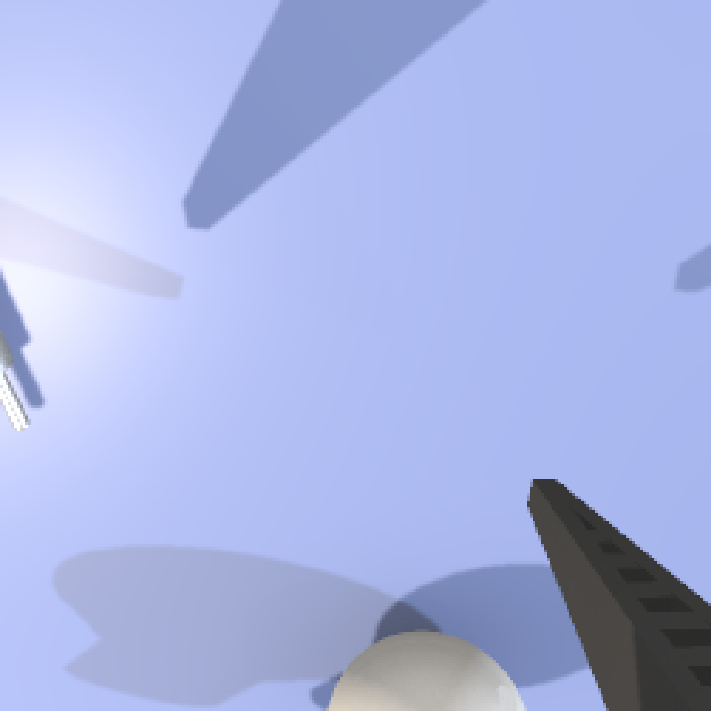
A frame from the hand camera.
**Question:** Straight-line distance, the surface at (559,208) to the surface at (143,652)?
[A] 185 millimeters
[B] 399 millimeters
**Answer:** A

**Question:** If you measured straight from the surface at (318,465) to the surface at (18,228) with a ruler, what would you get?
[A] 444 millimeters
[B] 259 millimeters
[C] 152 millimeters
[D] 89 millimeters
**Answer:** D

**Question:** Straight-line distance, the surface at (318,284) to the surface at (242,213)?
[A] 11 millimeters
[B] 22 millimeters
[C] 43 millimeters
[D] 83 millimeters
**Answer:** B

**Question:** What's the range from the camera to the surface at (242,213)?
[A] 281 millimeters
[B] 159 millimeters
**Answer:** B

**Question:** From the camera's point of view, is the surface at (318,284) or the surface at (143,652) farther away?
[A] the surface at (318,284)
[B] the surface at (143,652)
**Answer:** B

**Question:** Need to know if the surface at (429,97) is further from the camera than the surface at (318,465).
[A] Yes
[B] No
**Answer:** B

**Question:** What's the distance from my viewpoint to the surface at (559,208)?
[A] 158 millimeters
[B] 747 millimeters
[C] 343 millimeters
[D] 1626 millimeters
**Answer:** A

